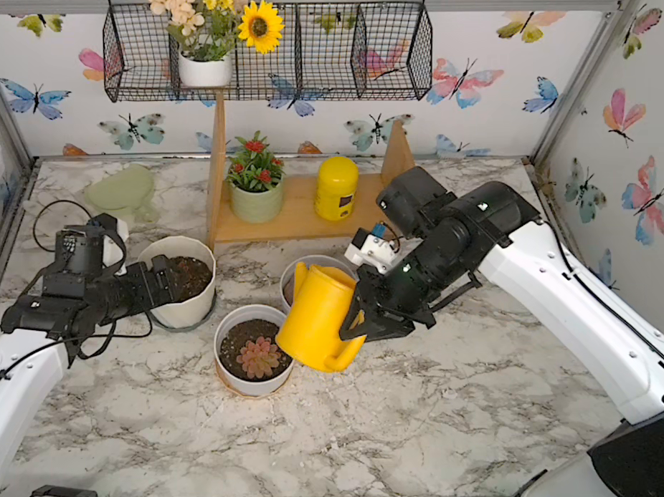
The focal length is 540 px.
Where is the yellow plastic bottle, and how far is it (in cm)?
(338, 177), 96.0 cm
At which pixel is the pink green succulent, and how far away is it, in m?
(257, 357), 0.824 m
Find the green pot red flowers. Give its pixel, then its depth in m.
(255, 175), 0.938 m
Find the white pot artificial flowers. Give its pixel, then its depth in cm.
(205, 34), 95.7 cm
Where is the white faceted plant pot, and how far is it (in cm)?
(191, 263), 96.1 cm
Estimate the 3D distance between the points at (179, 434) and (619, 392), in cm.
61.7
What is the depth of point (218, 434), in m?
0.854
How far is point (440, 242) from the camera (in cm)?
54.0
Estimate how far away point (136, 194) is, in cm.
116.9
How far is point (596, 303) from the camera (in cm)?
46.3
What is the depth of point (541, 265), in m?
0.486
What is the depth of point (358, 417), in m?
0.873
